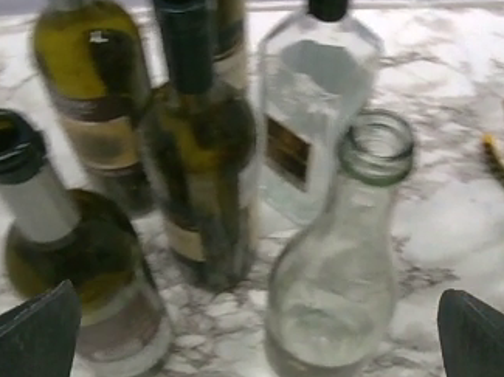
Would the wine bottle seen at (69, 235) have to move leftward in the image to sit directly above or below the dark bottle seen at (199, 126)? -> no
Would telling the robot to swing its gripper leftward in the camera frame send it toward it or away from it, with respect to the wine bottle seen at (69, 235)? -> toward it
